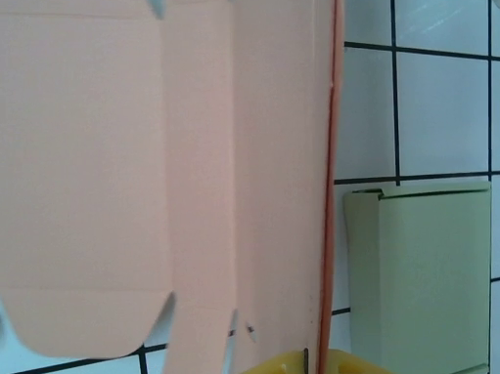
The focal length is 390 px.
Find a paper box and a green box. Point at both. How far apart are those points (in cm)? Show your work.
Paper box: pixel (160, 156), depth ≈ 21.6 cm
Green box: pixel (419, 239), depth ≈ 27.2 cm
Gap in the image plane ≈ 16.8 cm
Depth gap = 27.2 − 21.6 = 5.6 cm
Straight-line distance = √(gap in the image plane² + depth gap²) = √(16.8² + 5.6²) = 17.7 cm
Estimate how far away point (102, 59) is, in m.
0.203
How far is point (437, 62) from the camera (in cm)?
31.3
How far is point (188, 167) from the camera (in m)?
0.221
